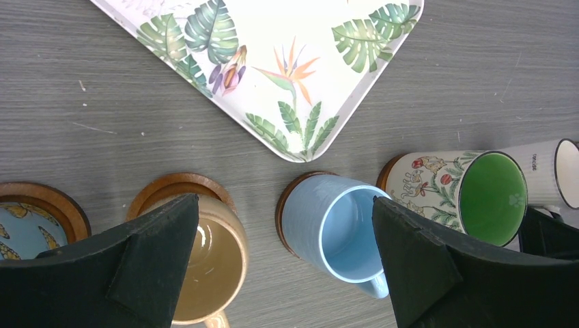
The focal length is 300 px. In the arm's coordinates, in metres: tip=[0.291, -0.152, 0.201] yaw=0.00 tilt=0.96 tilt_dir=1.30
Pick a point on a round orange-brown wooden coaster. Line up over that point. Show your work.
Round orange-brown wooden coaster: pixel (37, 195)
Going straight down, the gripper lands at: (226, 188)
Offset right in the image ~ -0.165 m
Offset up in the image ~ -0.005 m
Image right, in the arm's axes = (cos(yaw), sin(yaw)) = (cos(0.00), sin(0.00)) = (1.000, 0.000)
Image up, in the arm's axes = (-sin(yaw), cos(yaw)) = (0.000, 1.000)
Move = offset right * image right + offset up * image up = -0.165 * (1.000, 0.000) + (-0.005) * (0.000, 1.000) = (-0.165, -0.005) m
New position = tip + move = (0.291, -0.152) + (-0.165, -0.005) = (0.126, -0.157) m
Length of the move = sqrt((-0.165)**2 + (-0.005)**2) = 0.165 m
Lined up before the move (within 0.02 m)? 0.165 >= 0.02, so no
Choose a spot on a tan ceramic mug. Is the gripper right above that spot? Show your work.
Tan ceramic mug: pixel (216, 272)
Going straight down, the gripper lands at: (226, 188)
Offset right in the image ~ -0.017 m
Offset up in the image ~ -0.072 m
Image right, in the arm's axes = (cos(yaw), sin(yaw)) = (cos(0.00), sin(0.00)) = (1.000, 0.000)
Image up, in the arm's axes = (-sin(yaw), cos(yaw)) = (0.000, 1.000)
Move = offset right * image right + offset up * image up = -0.017 * (1.000, 0.000) + (-0.072) * (0.000, 1.000) = (-0.017, -0.072) m
New position = tip + move = (0.291, -0.152) + (-0.017, -0.072) = (0.274, -0.224) m
Length of the move = sqrt((-0.017)**2 + (-0.072)**2) = 0.074 m
Lined up (within 0.02 m)? 0.074 >= 0.02, so no
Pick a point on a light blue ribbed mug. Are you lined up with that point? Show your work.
Light blue ribbed mug: pixel (344, 257)
Going straight down, the gripper lands at: (226, 188)
Offset right in the image ~ 0.124 m
Offset up in the image ~ -0.077 m
Image right, in the arm's axes = (cos(yaw), sin(yaw)) = (cos(0.00), sin(0.00)) = (1.000, 0.000)
Image up, in the arm's axes = (-sin(yaw), cos(yaw)) = (0.000, 1.000)
Move = offset right * image right + offset up * image up = 0.124 * (1.000, 0.000) + (-0.077) * (0.000, 1.000) = (0.124, -0.077) m
New position = tip + move = (0.291, -0.152) + (0.124, -0.077) = (0.415, -0.229) m
Length of the move = sqrt(0.124**2 + (-0.077)**2) = 0.146 m
Lined up (within 0.02 m)? 0.146 >= 0.02, so no
